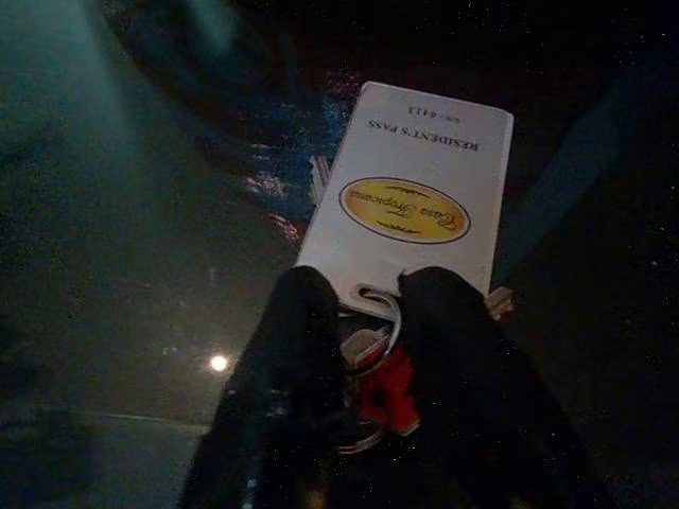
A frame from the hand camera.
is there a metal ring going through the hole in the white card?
yes, a metal ring is looped through it.
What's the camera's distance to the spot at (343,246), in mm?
121 mm.
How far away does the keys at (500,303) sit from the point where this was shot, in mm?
121 mm.
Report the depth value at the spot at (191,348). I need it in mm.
109 mm.
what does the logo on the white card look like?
it's a yellow-orange oval with a dark outline and dark script lettering inside.
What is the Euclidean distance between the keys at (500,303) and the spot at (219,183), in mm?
93 mm.
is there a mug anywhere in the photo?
no, there's no mug in view.
